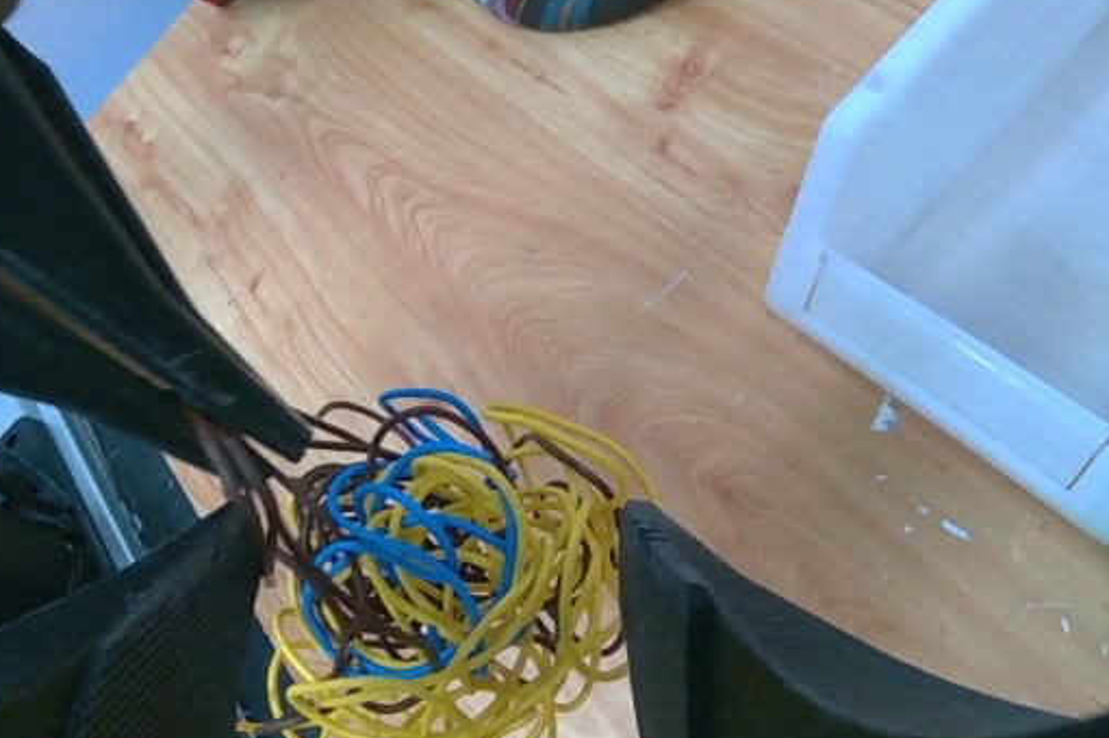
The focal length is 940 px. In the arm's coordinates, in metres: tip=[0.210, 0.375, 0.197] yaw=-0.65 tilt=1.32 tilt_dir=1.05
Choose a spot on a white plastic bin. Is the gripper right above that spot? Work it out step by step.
White plastic bin: pixel (1105, 189)
Going straight down, the gripper lands at: (490, 549)
Offset right in the picture ≈ 0.141 m
Offset up in the picture ≈ 0.140 m
Picture right, in the arm's axes = (cos(yaw), sin(yaw)) = (cos(-0.65), sin(-0.65)) = (0.796, -0.605)
Picture up, in the arm's axes = (-sin(yaw), cos(yaw)) = (0.605, 0.796)
Move = offset right * picture right + offset up * picture up = 0.141 * (0.796, -0.605) + 0.140 * (0.605, 0.796) = (0.197, 0.026) m
New position = tip + move = (0.210, 0.375) + (0.197, 0.026) = (0.407, 0.401) m
Length of the move = sqrt(0.197^2 + 0.026^2) = 0.199 m
Lined up (within 0.02 m)? 0.199 >= 0.02, so no
